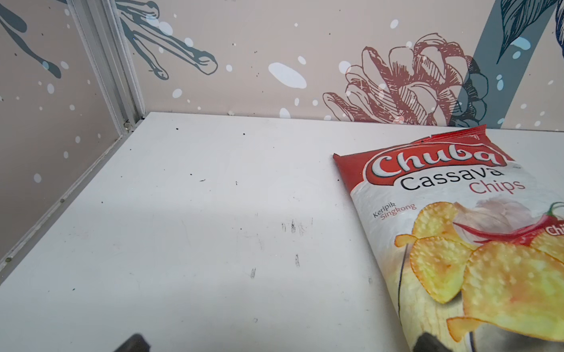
Query: Find the distance between the point at <73, 117> and the camera.
Result: 37.7 cm
Query: Say the depth of the point at <200, 8>.
Result: 40.0 cm
Query: Which object has the greater depth, the point at <156, 343> or the point at <373, 139>?
Result: the point at <373, 139>
Query: Which is farther from the spot the photo was taken from, the point at <59, 31> or the point at <439, 239>?
Result: the point at <59, 31>
Query: Not the pixel distance, the real one: how far is the point at <156, 343> from the point at <59, 31>?
Result: 38.5 cm
